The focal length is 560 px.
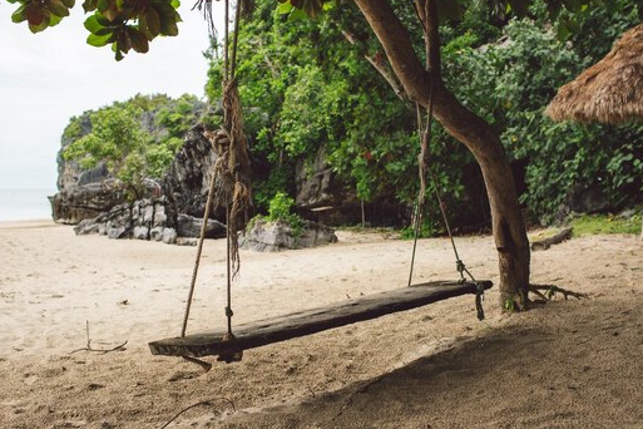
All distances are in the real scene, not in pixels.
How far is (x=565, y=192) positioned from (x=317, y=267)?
4.48m

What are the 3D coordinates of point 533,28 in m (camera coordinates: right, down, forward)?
(3.61, -3.17, 9.67)

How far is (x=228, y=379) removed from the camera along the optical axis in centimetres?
293

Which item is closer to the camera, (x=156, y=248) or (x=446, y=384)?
(x=446, y=384)

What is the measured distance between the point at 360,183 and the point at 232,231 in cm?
895

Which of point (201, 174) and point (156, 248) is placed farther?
point (201, 174)

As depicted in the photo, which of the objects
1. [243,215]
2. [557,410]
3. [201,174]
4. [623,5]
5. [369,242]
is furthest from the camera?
[201,174]

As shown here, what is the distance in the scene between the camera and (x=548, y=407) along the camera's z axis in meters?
1.98

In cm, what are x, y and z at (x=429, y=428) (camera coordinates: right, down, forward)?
(37, 74, 193)

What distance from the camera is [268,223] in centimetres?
1076

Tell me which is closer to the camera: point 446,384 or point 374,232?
point 446,384

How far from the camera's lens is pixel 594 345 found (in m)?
2.62

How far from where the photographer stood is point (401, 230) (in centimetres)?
1224

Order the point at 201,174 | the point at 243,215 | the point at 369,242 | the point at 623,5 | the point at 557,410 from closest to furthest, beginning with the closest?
the point at 557,410
the point at 243,215
the point at 623,5
the point at 369,242
the point at 201,174

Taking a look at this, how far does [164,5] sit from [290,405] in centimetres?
194

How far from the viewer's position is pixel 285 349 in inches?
140

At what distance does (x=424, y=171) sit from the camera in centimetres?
318

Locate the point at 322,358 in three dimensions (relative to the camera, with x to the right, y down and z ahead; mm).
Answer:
(7, 838, 3266)

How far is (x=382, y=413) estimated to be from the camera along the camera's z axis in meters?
2.16

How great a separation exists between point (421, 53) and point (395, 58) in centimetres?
749

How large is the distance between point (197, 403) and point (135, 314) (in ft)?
8.80

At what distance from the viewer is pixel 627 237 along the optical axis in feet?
22.4

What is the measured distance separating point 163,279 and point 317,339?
3.96 metres
